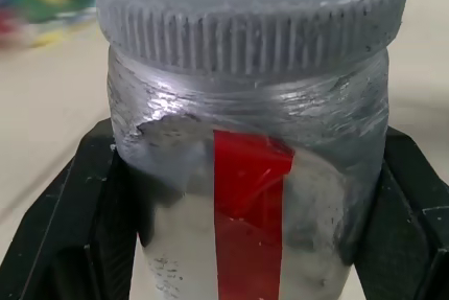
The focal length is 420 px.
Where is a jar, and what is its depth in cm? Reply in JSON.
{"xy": [250, 237], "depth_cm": 6.6}
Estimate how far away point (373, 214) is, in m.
0.072
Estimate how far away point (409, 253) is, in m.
0.061
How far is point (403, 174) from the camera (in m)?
0.067
